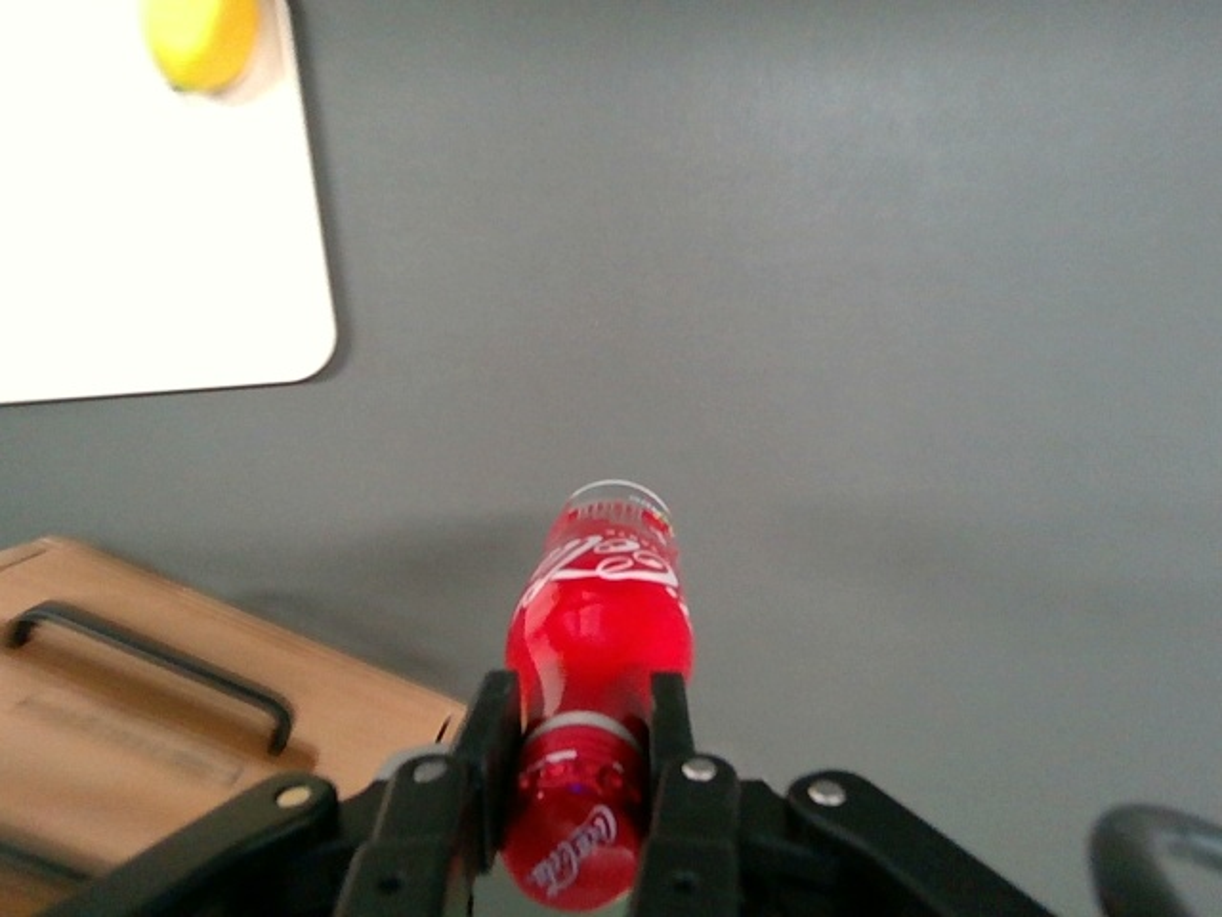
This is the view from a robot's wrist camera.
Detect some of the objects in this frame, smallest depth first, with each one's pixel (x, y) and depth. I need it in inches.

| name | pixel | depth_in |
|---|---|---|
| wooden drawer cabinet | [134, 703] | 16.0 |
| white cutting board | [155, 237] | 19.3 |

